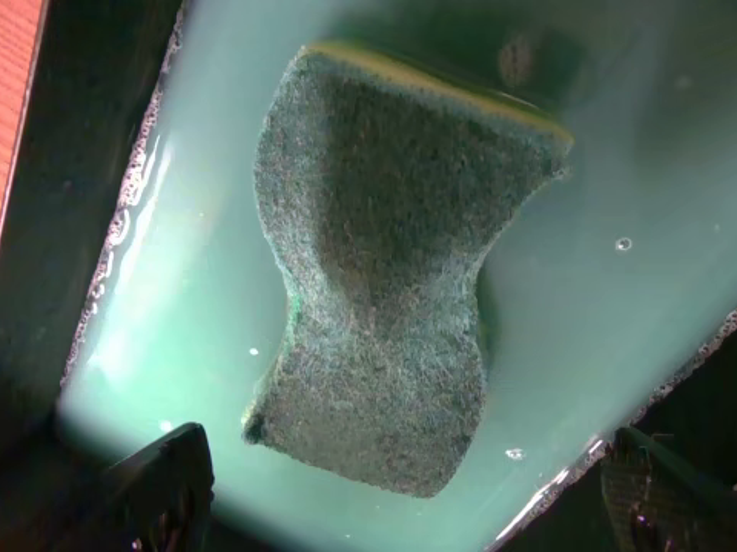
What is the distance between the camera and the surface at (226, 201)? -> approx. 155 millimetres
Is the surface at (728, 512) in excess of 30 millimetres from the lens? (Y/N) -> Y
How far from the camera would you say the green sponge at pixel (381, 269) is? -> approx. 135 millimetres
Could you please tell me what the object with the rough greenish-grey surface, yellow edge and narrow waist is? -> It is a scrubbing sponge.
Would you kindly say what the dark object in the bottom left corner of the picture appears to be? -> A black gripper finger
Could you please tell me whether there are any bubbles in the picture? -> Yes, there are some bubbles in the picture.
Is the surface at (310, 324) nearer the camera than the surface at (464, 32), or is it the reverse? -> the surface at (464, 32)
